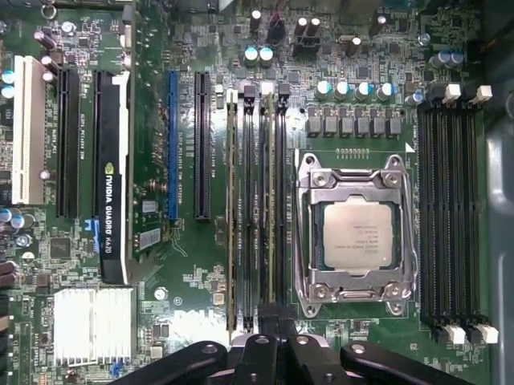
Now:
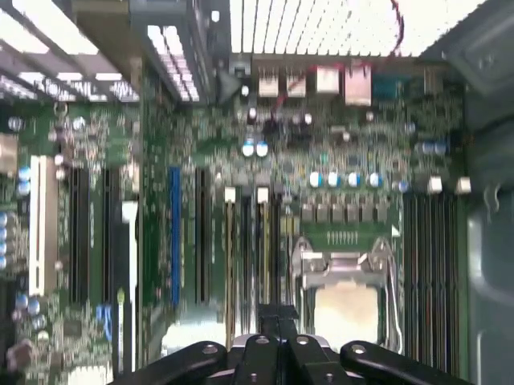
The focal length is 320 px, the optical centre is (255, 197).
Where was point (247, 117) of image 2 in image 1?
[250, 20]
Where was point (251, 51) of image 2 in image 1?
out of view
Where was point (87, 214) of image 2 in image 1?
[77, 122]
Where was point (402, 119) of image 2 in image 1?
[416, 29]
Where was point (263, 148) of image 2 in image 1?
[267, 53]
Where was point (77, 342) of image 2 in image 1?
[65, 262]
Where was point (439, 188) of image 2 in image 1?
[458, 94]
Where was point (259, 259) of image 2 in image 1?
[263, 173]
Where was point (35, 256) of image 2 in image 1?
[19, 162]
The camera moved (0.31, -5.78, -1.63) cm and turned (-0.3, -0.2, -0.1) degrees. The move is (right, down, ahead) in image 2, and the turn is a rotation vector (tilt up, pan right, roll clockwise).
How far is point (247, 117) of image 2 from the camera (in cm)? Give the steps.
Match in image 1: (250, 20)
Lens distortion: small
Without the rotation = (250, 20) rotated by (0.3, 0.2, 0.1) degrees = (251, 18)
Shift in y = 18 - 117 = -99 px
Pixels from centre = 18 - 197 = -179 px
Depth = (focal length * move down - pixels from centre * move ahead) / shift = (320 * (-5.78) - (-179) * (-1.63)) / (-99) = (-1849.6 - 291.77) / (-99) = -2141.37 / (-99) = 21.6 cm
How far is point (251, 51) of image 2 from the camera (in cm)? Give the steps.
Match in image 1: out of view, so can't triangulate
Depth by eye ~ 18.2 cm
